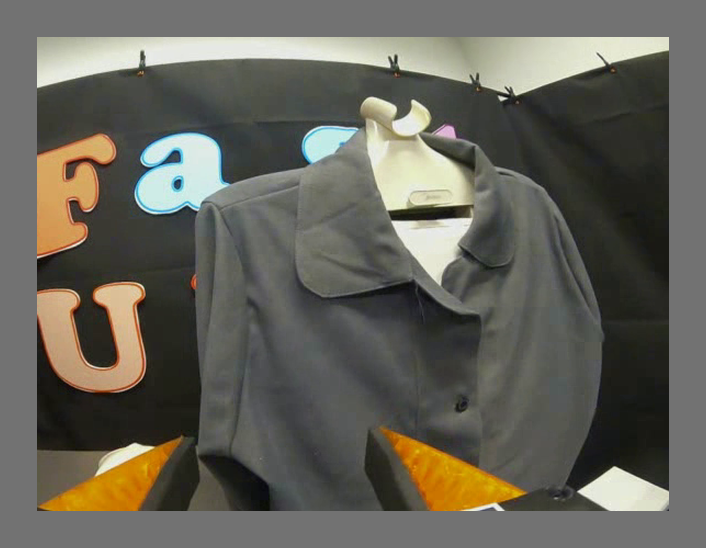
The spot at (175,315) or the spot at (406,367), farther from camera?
the spot at (175,315)

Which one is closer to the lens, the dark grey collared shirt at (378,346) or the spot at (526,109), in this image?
the dark grey collared shirt at (378,346)

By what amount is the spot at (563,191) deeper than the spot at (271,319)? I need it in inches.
about 37.5 in

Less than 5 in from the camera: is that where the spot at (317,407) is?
no

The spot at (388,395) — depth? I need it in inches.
about 11.2 in

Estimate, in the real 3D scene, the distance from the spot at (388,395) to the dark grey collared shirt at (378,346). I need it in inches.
about 2.0 in

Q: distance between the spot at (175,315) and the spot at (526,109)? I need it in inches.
about 65.2 in

